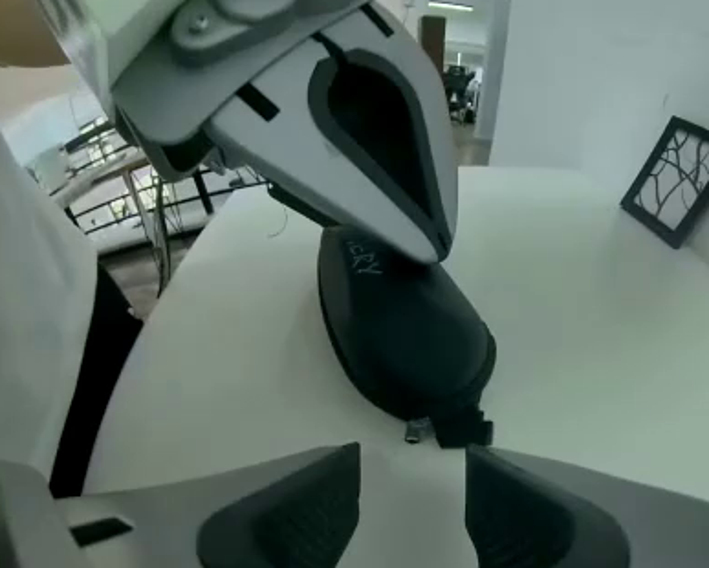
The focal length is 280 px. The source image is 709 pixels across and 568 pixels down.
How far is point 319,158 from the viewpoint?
107 mm

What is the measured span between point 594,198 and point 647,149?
0.12 meters

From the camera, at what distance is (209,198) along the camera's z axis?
6.913 ft

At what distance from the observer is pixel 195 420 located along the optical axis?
0.457ft

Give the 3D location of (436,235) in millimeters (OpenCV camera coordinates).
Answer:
(37, -23, 122)

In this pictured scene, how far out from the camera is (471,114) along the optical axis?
4.29m

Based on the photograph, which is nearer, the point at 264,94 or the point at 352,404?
the point at 264,94

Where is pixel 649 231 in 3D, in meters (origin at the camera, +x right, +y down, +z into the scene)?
(0.364, -0.078, 0.228)

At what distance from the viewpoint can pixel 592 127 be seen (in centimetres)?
34.9

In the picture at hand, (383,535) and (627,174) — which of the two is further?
(627,174)

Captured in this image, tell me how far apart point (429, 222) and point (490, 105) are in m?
5.08

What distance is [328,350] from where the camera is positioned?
165 mm

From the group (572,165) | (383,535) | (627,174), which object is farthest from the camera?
(572,165)

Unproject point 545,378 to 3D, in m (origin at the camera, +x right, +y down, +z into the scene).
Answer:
(0.108, 0.054, 0.128)

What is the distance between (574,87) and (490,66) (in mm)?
4611

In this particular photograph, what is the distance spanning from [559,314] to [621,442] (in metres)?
0.10

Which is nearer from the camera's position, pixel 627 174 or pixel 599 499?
pixel 599 499

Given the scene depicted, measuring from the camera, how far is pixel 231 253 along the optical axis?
27.1cm

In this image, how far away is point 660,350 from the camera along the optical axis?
11.7 centimetres

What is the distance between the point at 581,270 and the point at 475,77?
549.0 centimetres

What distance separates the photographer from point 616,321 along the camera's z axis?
0.14 m

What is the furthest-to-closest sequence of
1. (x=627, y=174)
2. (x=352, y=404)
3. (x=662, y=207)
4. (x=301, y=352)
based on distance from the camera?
1. (x=627, y=174)
2. (x=662, y=207)
3. (x=301, y=352)
4. (x=352, y=404)

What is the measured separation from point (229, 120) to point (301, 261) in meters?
0.16
